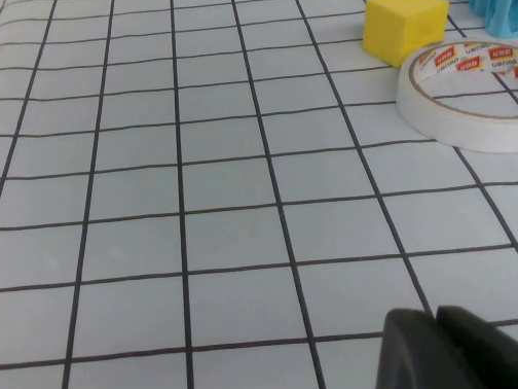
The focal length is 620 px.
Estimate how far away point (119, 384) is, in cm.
24.3
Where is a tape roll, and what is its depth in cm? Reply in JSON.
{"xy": [461, 85], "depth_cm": 38.8}
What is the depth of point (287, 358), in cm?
24.7
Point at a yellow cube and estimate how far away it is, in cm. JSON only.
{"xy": [405, 23], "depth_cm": 38.5}
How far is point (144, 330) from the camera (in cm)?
26.2
